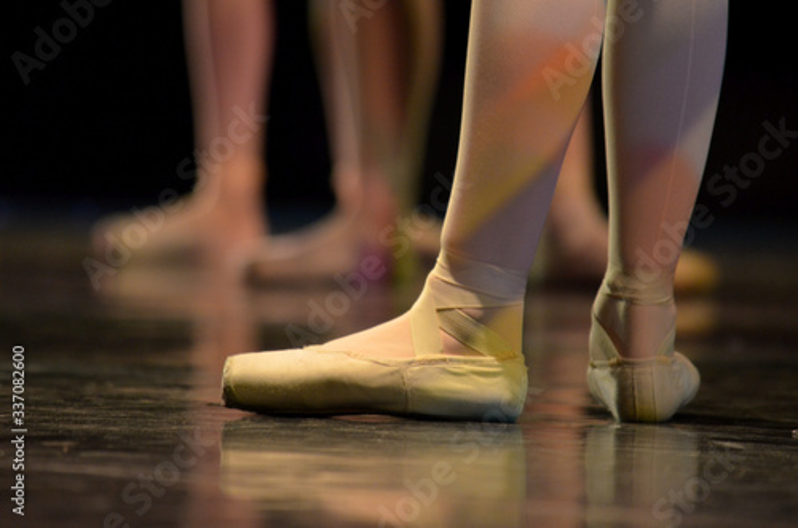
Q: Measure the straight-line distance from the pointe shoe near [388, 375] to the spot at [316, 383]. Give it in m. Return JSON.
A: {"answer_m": 0.06}
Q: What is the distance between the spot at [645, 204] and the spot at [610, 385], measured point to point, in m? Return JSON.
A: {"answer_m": 0.15}
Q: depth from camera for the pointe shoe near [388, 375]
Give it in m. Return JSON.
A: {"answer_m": 1.84}
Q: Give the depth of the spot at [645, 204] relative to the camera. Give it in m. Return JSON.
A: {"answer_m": 1.87}
